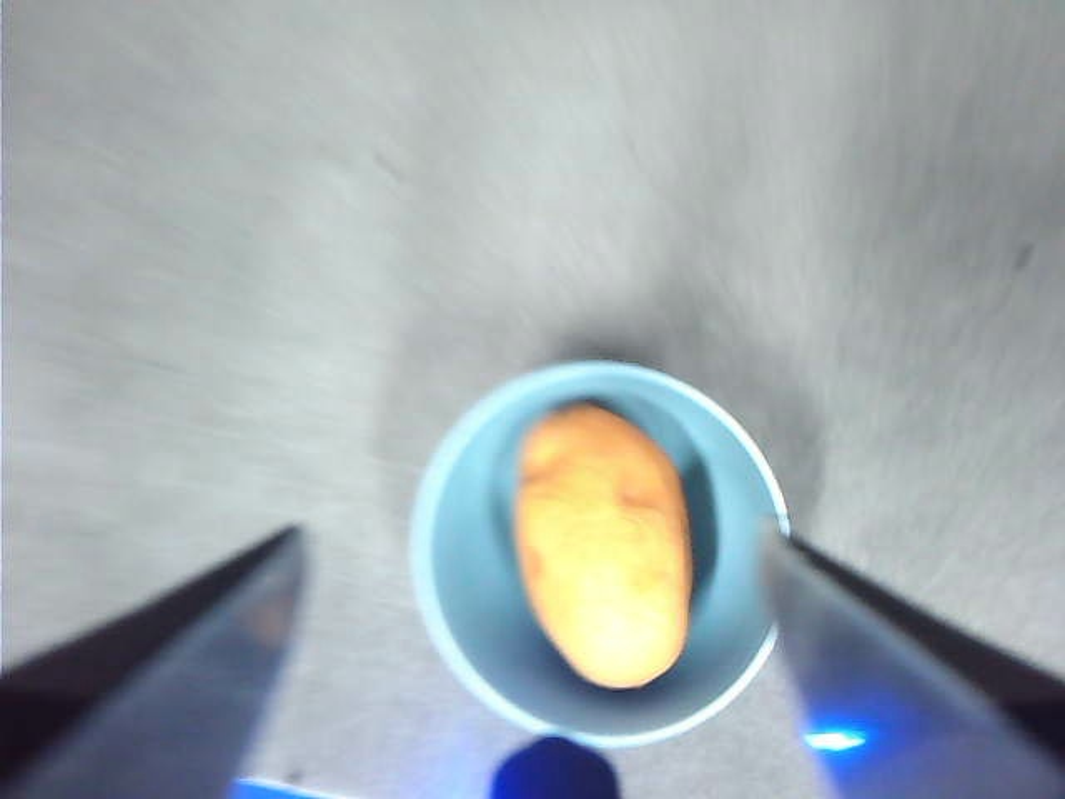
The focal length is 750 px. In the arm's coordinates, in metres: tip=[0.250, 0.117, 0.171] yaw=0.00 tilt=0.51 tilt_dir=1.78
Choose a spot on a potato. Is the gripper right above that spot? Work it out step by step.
Potato: pixel (604, 545)
Spot straight below the gripper: (581, 521)
Error right in the picture ≈ 0.008 m
Error up in the picture ≈ -0.007 m
Picture right, in the arm's axes = (cos(yaw), sin(yaw)) = (cos(0.00), sin(0.00)) = (1.000, 0.000)
Picture up, in the arm's axes = (-sin(yaw), cos(yaw)) = (0.000, 1.000)
Move = error right · picture right + error up · picture up = 0.008 · (1.000, 0.000) + (-0.007) · (0.000, 1.000) = (0.008, -0.007) m
Goal = tip + move = (0.250, 0.117) + (0.008, -0.007) = (0.258, 0.110) m
Distance to move = √(0.008² + (-0.007)²) = 0.011 m
Lined up (within 0.02 m)? 0.011 < 0.02, so yes
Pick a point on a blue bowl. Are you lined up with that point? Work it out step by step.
Blue bowl: pixel (473, 618)
Spot straight below the gripper: (581, 521)
Error right in the picture ≈ -0.039 m
Error up in the picture ≈ -0.035 m
Picture right, in the arm's axes = (cos(yaw), sin(yaw)) = (cos(0.00), sin(0.00)) = (1.000, 0.000)
Picture up, in the arm's axes = (-sin(yaw), cos(yaw)) = (0.000, 1.000)
Move = error right · picture right + error up · picture up = -0.039 · (1.000, 0.000) + (-0.035) · (0.000, 1.000) = (-0.039, -0.035) m
Goal = tip + move = (0.250, 0.117) + (-0.039, -0.035) = (0.211, 0.082) m
Distance to move = √((-0.039)² + (-0.035)²) = 0.052 m
Lined up (within 0.02 m)? 0.052 ≥ 0.02, so no
